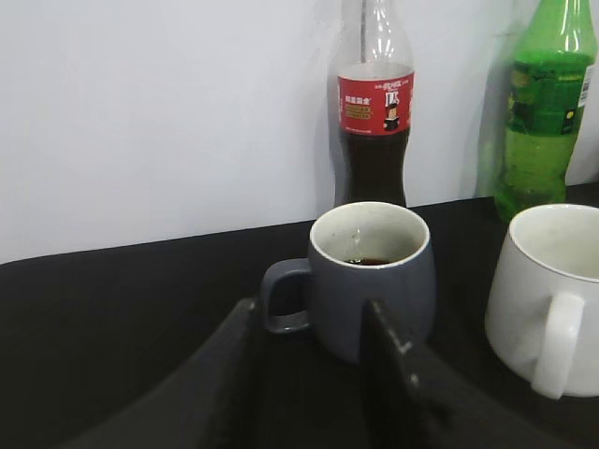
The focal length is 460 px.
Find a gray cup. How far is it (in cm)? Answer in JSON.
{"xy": [370, 275], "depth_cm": 27.7}
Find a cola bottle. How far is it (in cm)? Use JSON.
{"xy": [374, 123], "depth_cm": 38.0}
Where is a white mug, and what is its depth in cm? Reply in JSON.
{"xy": [552, 291], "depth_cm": 26.3}
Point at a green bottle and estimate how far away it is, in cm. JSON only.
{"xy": [547, 104], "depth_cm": 39.2}
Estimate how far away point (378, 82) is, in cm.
36.7
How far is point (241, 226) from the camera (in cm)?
48.1
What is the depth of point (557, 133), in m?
0.402
